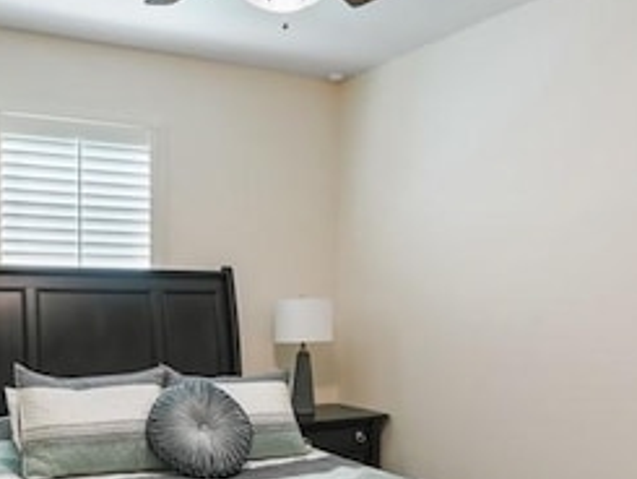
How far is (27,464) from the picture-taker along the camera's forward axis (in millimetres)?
2574

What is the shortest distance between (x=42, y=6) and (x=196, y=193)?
4.34 feet

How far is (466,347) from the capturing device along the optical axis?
3.92m

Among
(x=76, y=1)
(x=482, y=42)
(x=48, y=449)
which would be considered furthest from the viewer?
(x=482, y=42)

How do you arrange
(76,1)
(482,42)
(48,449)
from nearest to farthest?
1. (48,449)
2. (76,1)
3. (482,42)

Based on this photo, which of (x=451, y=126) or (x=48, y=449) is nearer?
(x=48, y=449)

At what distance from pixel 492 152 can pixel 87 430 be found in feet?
7.76

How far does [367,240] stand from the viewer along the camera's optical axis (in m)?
4.58

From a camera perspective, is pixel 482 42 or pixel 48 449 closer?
pixel 48 449

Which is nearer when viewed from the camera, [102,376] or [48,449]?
[48,449]

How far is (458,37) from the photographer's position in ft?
13.5

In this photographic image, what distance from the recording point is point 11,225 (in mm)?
3622

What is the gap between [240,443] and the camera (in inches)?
111

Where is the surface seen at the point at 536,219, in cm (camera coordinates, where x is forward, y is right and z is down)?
(367, 95, -7)

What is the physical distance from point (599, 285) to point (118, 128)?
96.2 inches

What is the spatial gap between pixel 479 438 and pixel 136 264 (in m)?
1.98

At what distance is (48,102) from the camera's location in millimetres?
3768

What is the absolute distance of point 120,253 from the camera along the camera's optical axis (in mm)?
3956

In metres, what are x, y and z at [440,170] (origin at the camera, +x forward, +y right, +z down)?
(4.17, 0.60, -0.35)

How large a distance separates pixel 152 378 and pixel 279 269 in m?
1.46

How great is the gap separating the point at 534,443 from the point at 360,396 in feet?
3.88

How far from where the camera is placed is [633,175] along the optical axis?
10.9ft

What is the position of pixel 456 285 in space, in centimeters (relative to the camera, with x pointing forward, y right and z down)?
(401, 67, 25)
